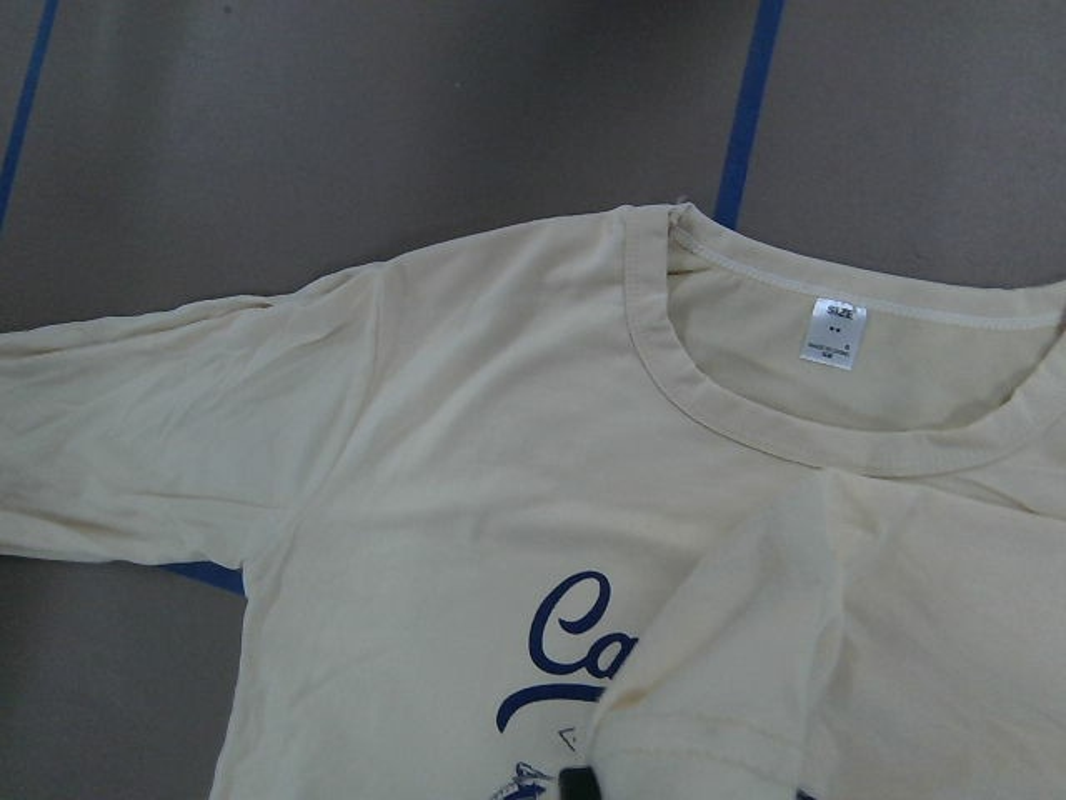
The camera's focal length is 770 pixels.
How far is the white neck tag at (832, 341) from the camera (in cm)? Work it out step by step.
Actual size ≈ 2.6 cm
Opposite edges: (826, 364), (843, 302)
Size in pixels = sqrt((843 - 826)^2 + (364 - 302)^2) = 64 px
Distance = focal length * actual size / size in pixels = 770 * 2.6 / 64 = 31.3 cm
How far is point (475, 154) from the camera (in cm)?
36.3
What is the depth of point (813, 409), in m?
0.314
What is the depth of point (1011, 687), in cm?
28.4
